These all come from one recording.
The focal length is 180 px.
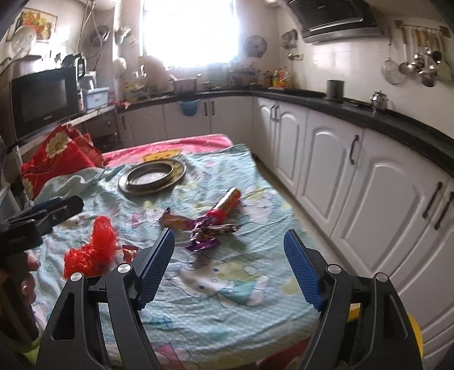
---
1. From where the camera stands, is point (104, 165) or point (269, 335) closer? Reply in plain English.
Between point (104, 165) and point (269, 335), the one that comes first in depth is point (269, 335).
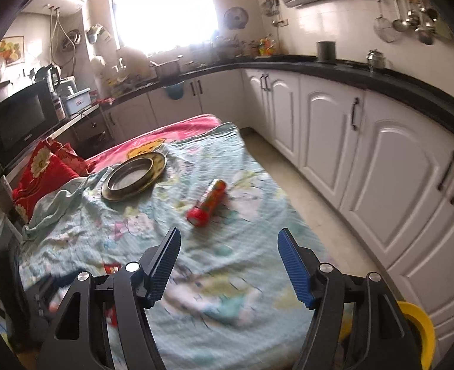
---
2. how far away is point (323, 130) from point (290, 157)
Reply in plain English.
Point (290, 157) and point (323, 130) are 42.1 centimeters apart.
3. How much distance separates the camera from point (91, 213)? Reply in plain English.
In camera coordinates, point (91, 213) has a depth of 34.2 centimeters.
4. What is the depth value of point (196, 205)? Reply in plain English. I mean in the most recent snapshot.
Point (196, 205) has a depth from the camera of 29.0 centimeters.
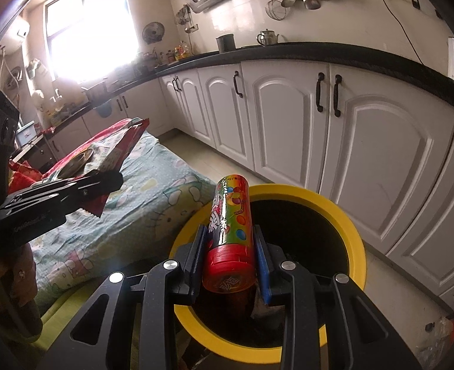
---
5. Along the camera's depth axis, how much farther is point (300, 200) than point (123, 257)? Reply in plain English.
The front-to-back separation from point (123, 257) back to point (300, 200) is 5.5 centimeters.
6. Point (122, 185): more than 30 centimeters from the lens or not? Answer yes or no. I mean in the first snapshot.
yes
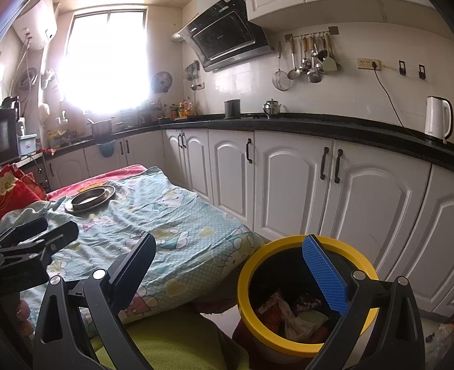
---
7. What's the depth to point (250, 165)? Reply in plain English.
The distance from the camera to point (250, 165) is 93.7 centimeters.
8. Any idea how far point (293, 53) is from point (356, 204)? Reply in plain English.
Point (356, 204) lies at a distance from point (293, 53) of about 112.9 centimeters.
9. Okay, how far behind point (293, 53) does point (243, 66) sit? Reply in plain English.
The additional distance from the camera to point (243, 66), beyond point (293, 53), is 39.3 centimeters.
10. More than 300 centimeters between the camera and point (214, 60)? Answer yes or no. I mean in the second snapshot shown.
no
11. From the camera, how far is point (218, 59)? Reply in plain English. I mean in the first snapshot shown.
In camera coordinates, point (218, 59) has a depth of 175.1 centimeters.
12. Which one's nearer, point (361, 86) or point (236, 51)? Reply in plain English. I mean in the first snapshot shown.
Between point (361, 86) and point (236, 51), the lens is nearest to point (361, 86).
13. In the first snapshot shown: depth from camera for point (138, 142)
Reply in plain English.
From where the picture was taken, point (138, 142) is about 152.6 centimeters away.
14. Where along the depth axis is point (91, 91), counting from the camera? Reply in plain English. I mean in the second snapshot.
Point (91, 91) has a depth from the camera of 110.9 centimeters.
